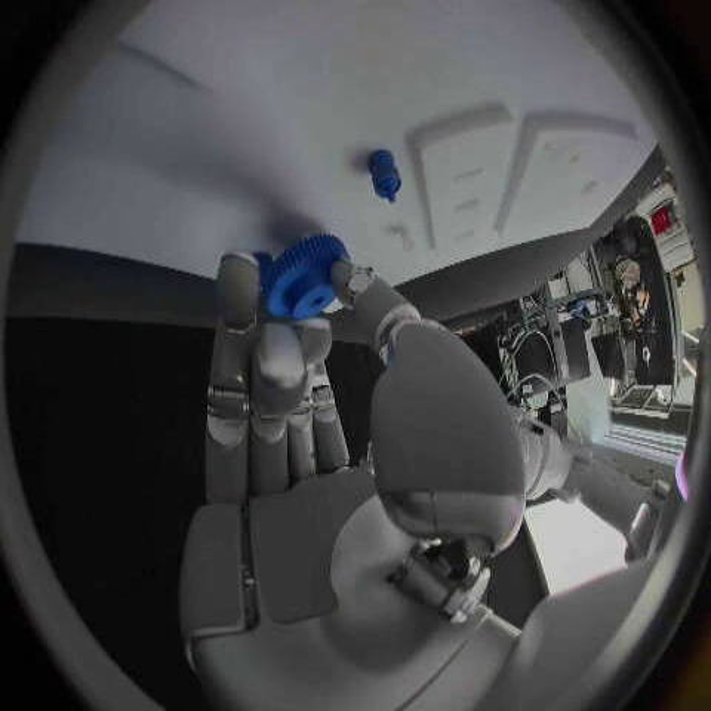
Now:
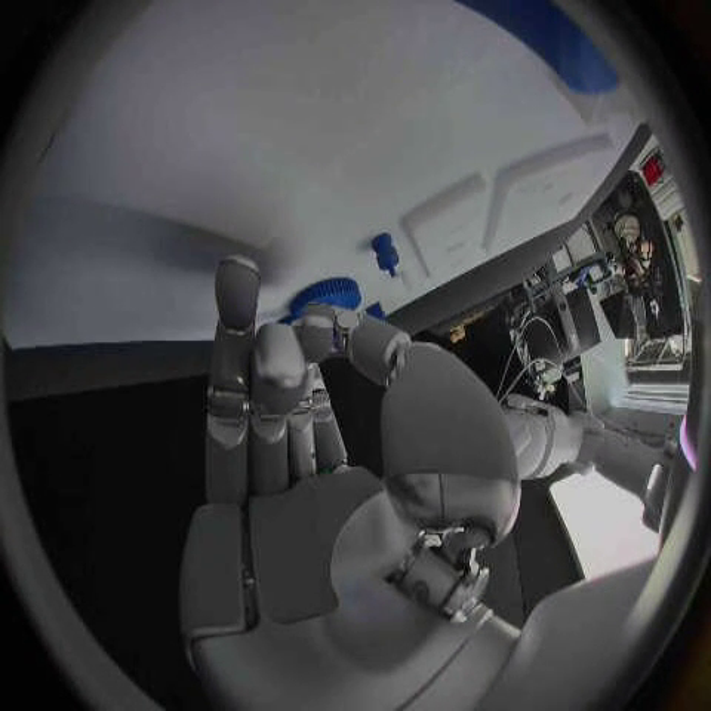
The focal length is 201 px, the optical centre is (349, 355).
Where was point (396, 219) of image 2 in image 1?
[401, 133]
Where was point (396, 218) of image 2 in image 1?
[401, 131]
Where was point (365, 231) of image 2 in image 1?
[360, 142]
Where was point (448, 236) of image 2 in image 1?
[461, 181]
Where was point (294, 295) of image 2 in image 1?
[267, 220]
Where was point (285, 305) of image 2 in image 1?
[256, 235]
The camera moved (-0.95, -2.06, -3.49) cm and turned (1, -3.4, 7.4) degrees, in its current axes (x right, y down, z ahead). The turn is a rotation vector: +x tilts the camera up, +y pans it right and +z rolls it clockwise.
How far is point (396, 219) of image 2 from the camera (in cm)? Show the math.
Match in image 1: (401, 133)
Lens distortion: too large to triangulate
Depth ≈ 10.2 cm
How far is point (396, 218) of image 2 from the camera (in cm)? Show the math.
Match in image 1: (401, 131)
Lens distortion: too large to triangulate
Depth ≈ 10.1 cm
